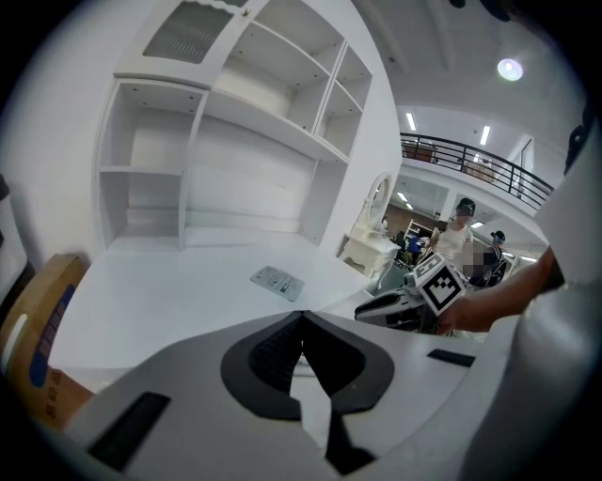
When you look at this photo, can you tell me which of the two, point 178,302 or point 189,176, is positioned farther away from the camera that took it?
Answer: Point 189,176
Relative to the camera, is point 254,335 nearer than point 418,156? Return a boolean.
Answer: True
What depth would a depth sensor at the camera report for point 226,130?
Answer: About 19.3 in
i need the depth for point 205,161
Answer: About 19.9 in
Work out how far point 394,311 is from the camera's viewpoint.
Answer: About 7.8 in
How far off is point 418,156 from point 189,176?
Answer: About 198.1 in
